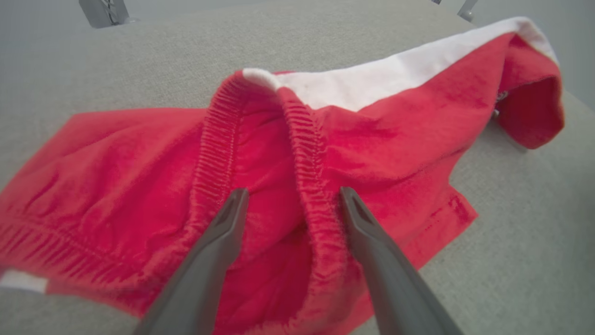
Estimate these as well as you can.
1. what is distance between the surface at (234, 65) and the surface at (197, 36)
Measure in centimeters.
5.9 centimeters
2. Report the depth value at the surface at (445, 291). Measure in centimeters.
13.1 centimeters
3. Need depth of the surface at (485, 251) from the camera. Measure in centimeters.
15.3 centimeters
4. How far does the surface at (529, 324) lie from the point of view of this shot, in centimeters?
13.5 centimeters
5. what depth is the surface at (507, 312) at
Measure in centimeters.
13.6 centimeters
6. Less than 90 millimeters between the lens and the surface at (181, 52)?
no
